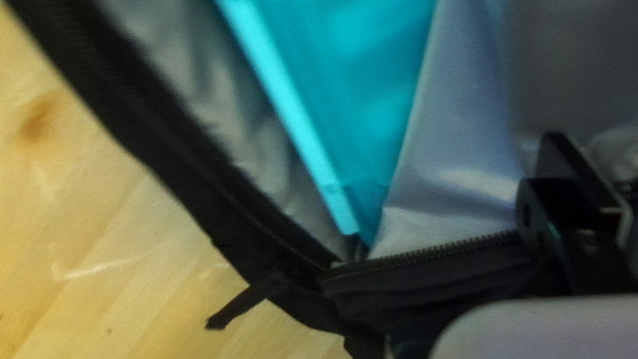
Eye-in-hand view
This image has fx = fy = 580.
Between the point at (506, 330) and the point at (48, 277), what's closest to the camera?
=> the point at (506, 330)
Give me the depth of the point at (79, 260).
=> 284 millimeters
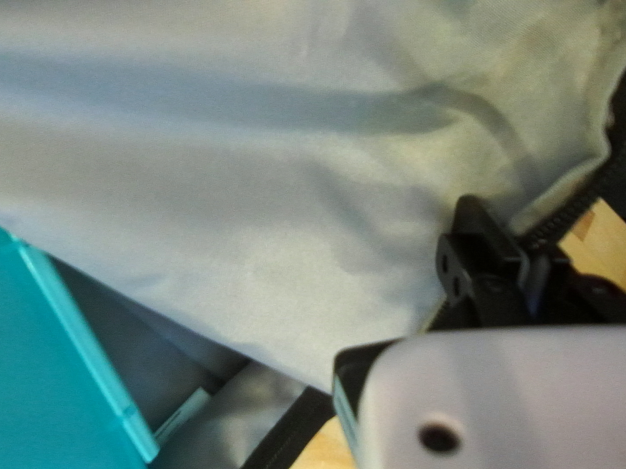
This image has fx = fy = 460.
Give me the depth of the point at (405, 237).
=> 160 millimeters
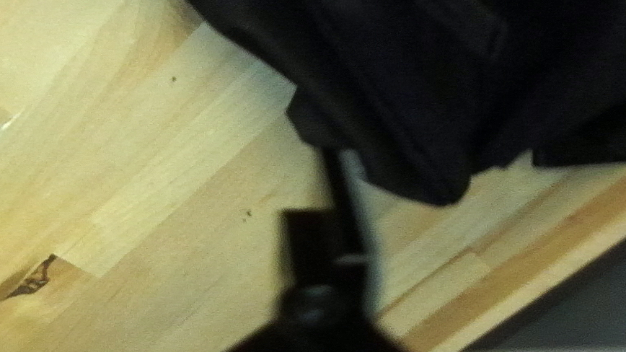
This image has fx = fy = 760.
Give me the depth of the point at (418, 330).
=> 432 millimeters
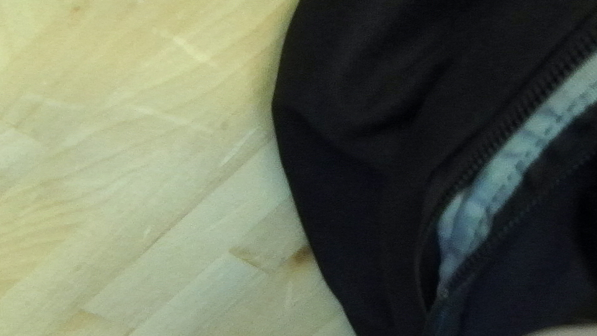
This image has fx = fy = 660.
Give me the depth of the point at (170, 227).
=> 262 millimeters
